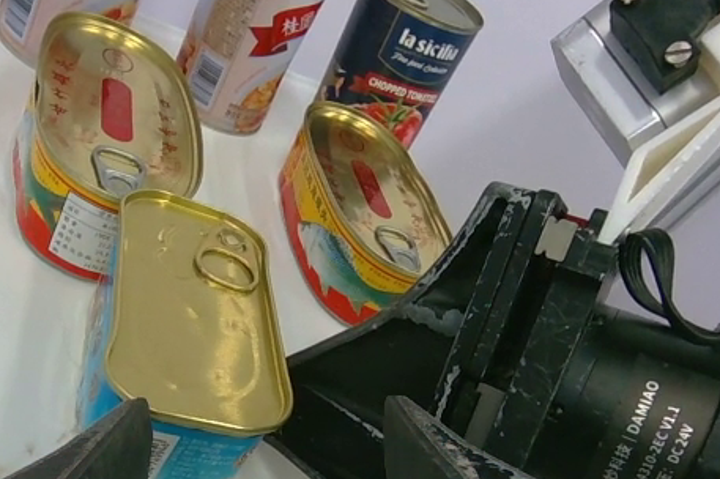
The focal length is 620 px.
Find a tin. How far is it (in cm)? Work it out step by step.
Position in the image: (410, 29)
Opposite edges: (347, 24), (448, 79)
Span in the image = √((448 - 347)² + (79 - 24)²) = 115 px
Physical span ≈ 6.8 cm
Distance = focal length × physical span / span in the image = 620 × 6.8 / 115 = 36.7 cm
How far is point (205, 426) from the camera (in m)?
0.156
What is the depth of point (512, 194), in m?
0.153
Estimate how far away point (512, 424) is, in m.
0.148
